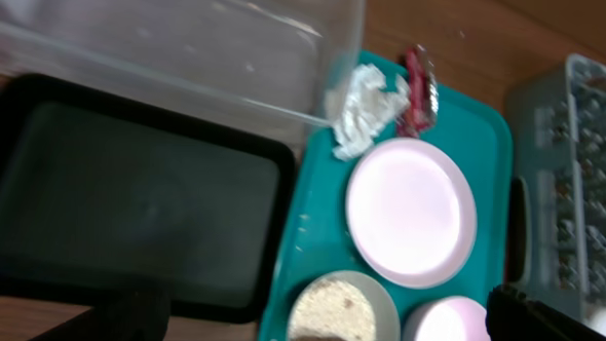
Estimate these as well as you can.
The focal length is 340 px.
1. I need to line up with the black tray @ (145,190). How far sideways?
left: 0.187 m
2. Current distance from fingertips to the pale pink round bowl @ (412,214)?
0.356 m
3. How far to go forward till I'm level with the black tray @ (145,190)?
0.227 m
